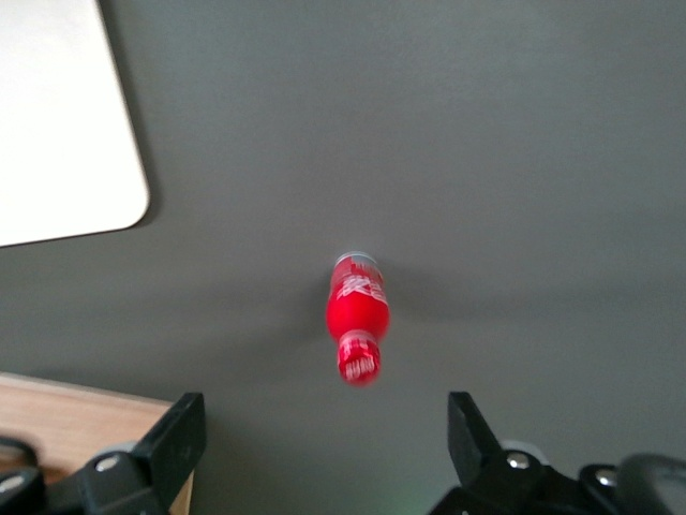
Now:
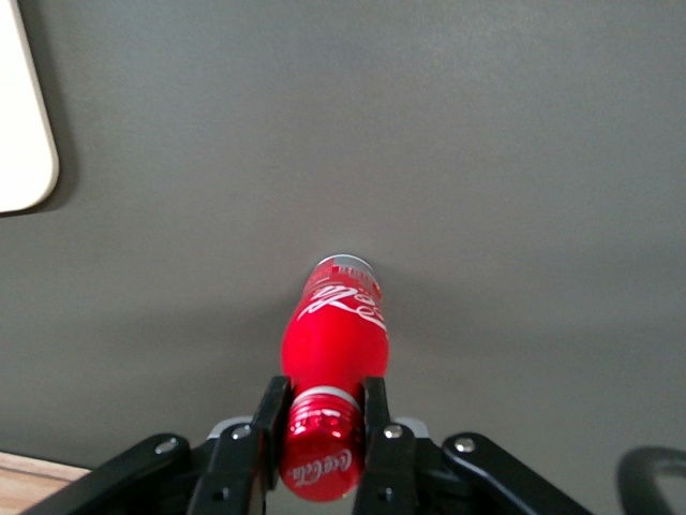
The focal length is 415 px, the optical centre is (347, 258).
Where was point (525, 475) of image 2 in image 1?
on the gripper
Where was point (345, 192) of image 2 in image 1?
[355, 209]
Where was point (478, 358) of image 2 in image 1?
[453, 325]
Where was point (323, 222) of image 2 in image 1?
[339, 231]
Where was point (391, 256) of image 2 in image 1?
[389, 254]
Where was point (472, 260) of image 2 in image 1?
[447, 255]
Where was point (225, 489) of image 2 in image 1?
on the gripper
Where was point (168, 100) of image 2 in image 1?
[226, 147]
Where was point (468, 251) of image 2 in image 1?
[445, 249]
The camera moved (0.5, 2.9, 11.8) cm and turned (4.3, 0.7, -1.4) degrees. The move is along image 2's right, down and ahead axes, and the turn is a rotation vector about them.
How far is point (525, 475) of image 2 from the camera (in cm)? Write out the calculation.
In image 1: it moves with the camera, so can't triangulate
Depth by eye ≈ 8.9 cm
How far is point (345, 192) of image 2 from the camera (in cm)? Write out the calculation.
In image 1: (355, 209)
Lens distortion: small
With the camera's turn undone = (355, 209) rotated by (-4.3, -0.7, 1.4) degrees = (351, 241)
Parallax in y = 241 - 192 = 49 px
Pixels from centre = 241 - 258 = -17 px
Depth = (focal length · move down - pixels from centre · move ahead) / parallax = (415 · 2.9 - (-17) · 11.8) / 49 = (1203.5 - (-200.6)) / 49 = 1404.1 / 49 = 28.7 cm
